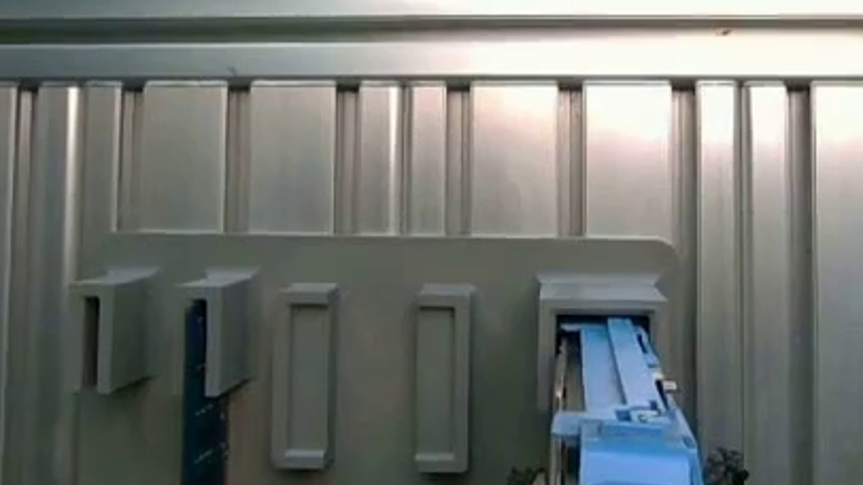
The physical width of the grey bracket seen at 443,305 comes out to 0.018 m.
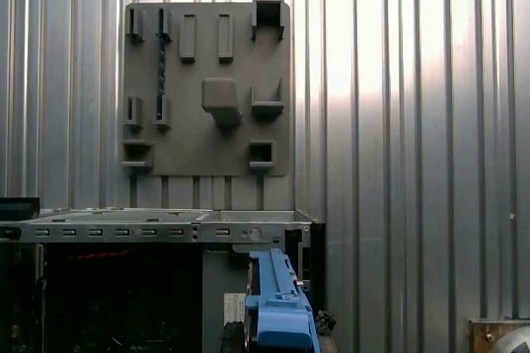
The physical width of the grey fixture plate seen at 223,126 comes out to 0.206 m.
